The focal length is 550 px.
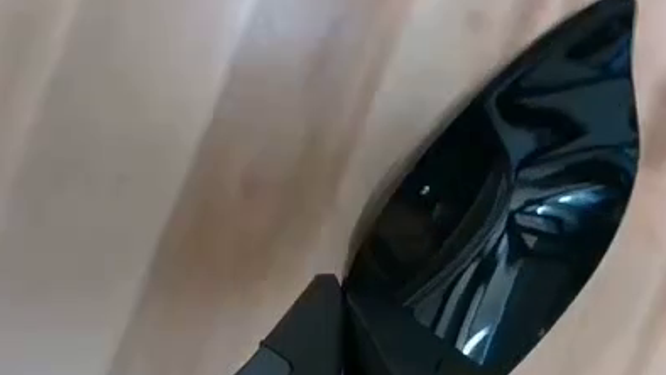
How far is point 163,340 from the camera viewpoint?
0.157 m

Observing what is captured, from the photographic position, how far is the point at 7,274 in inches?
5.66

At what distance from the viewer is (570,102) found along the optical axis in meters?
0.188

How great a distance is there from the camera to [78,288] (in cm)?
14.9

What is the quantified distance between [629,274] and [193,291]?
158mm

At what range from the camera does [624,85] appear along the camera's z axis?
7.63 inches

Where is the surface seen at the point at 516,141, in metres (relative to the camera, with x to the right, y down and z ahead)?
(0.059, -0.015, 0.182)

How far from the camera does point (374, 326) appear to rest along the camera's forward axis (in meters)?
0.082

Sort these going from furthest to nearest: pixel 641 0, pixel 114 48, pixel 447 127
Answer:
pixel 641 0 > pixel 447 127 > pixel 114 48

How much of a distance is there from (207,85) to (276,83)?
20 millimetres

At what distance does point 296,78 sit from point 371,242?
0.055 meters

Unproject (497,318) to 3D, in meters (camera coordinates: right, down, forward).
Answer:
(0.054, 0.043, 0.183)

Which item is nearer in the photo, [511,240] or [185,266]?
[185,266]

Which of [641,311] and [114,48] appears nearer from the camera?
[114,48]

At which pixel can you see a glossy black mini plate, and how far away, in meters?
(516,206), 0.182 meters

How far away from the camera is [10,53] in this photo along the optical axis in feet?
0.464

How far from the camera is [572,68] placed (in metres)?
0.188

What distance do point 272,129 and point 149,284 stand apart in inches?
2.30
